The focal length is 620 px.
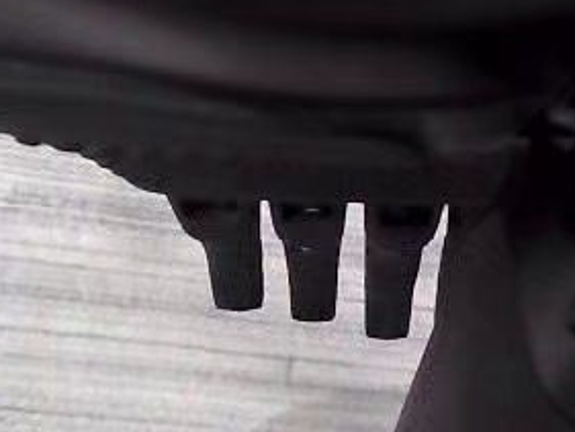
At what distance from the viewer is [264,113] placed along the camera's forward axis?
0.186 ft

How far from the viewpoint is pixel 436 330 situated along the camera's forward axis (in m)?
0.08

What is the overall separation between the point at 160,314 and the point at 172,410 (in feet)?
0.33

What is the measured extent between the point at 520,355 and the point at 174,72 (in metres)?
0.04

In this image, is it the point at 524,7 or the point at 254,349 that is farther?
the point at 254,349

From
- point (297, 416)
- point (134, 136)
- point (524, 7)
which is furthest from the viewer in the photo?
point (297, 416)

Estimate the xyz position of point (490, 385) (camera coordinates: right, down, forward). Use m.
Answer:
(0.021, 0.017, 0.060)

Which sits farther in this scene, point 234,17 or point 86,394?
point 86,394

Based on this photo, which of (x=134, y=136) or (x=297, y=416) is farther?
(x=297, y=416)

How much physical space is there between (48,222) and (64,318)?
10.5 centimetres

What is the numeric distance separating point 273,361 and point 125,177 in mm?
566

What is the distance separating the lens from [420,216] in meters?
0.13

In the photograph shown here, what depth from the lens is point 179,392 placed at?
62.6 centimetres

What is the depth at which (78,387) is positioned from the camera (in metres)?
0.64

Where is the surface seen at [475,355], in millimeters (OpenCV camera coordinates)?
(20, 14, 62)

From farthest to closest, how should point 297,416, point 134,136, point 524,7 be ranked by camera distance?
point 297,416 → point 134,136 → point 524,7

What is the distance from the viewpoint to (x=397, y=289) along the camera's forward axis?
174mm

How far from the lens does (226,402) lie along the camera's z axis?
2.029 feet

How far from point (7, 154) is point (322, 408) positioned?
43.0 cm

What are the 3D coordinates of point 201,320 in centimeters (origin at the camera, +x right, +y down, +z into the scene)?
(-8.9, 11.0, 65.0)

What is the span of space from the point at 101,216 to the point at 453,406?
66.9cm

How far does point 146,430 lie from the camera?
616mm

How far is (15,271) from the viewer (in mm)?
681
